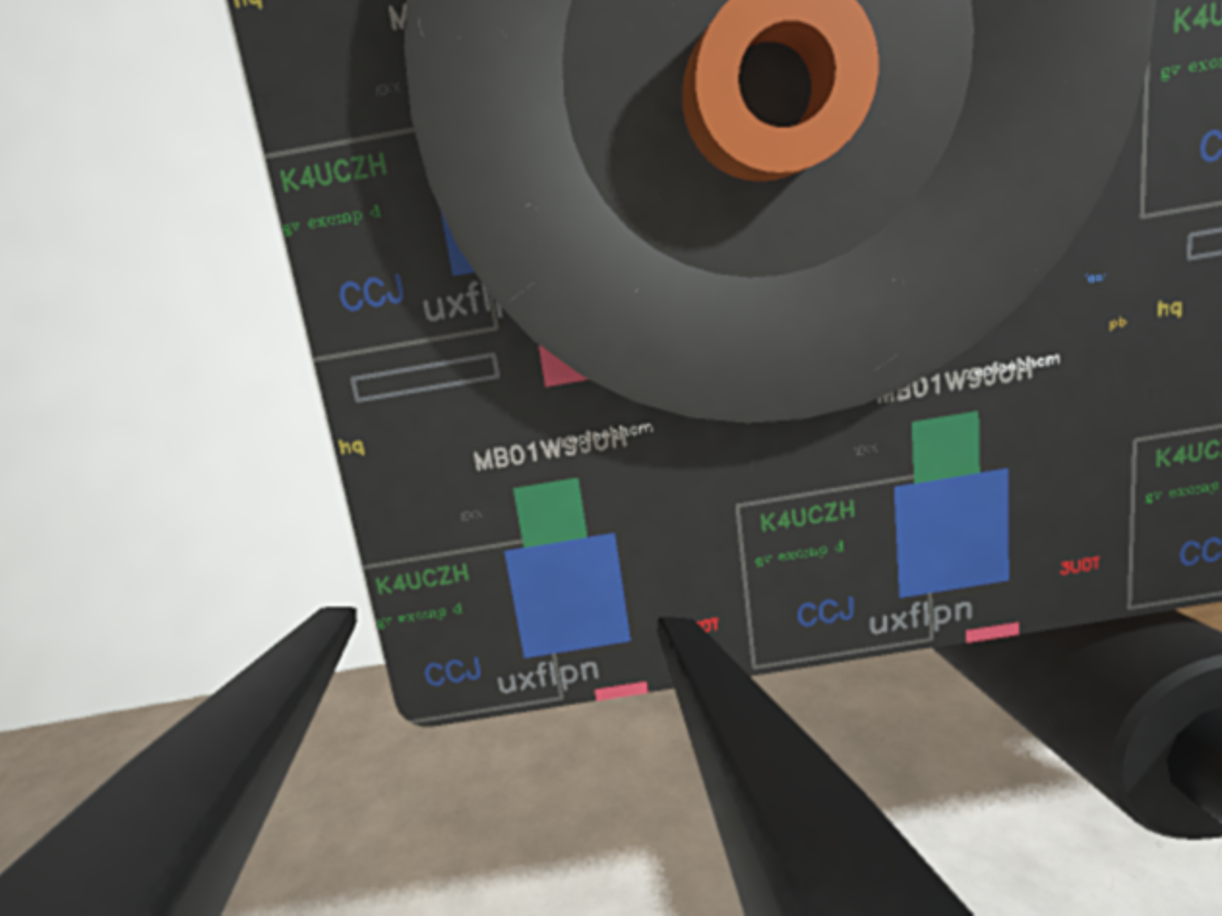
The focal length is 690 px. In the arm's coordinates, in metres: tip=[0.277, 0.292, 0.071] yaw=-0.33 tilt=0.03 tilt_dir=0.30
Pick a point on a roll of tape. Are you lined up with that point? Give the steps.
Roll of tape: at (827, 61)
Spot straight below the gripper: (511, 464)
Gap right in the picture ≈ 0.102 m
Gap up in the picture ≈ 0.145 m
Picture right, in the arm's axes = (cos(yaw), sin(yaw)) = (cos(-0.33), sin(-0.33)) = (0.946, -0.324)
Picture up, in the arm's axes = (-sin(yaw), cos(yaw)) = (0.324, 0.946)
Move = gap right * picture right + gap up * picture up = 0.102 * (0.946, -0.324) + 0.145 * (0.324, 0.946) = (0.143, 0.104) m
Goal = tip + move = (0.277, 0.292) + (0.143, 0.104) = (0.420, 0.396) m
Length of the move = sqrt(0.143^2 + 0.104^2) = 0.177 m
Lined up (within 0.02 m)? 0.177 >= 0.02, so no
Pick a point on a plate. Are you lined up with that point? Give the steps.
Plate: at (787, 258)
Spot straight below the gripper: (511, 464)
Gap right in the picture ≈ 0.101 m
Gap up in the picture ≈ 0.082 m
Picture right, in the arm's axes = (cos(yaw), sin(yaw)) = (cos(-0.33), sin(-0.33)) = (0.946, -0.324)
Picture up, in the arm's axes = (-sin(yaw), cos(yaw)) = (0.324, 0.946)
Move = gap right * picture right + gap up * picture up = 0.101 * (0.946, -0.324) + 0.082 * (0.324, 0.946) = (0.122, 0.045) m
Goal = tip + move = (0.277, 0.292) + (0.122, 0.045) = (0.399, 0.337) m
Length of the move = sqrt(0.122^2 + 0.045^2) = 0.130 m
Lined up (within 0.02 m)? 0.130 >= 0.02, so no
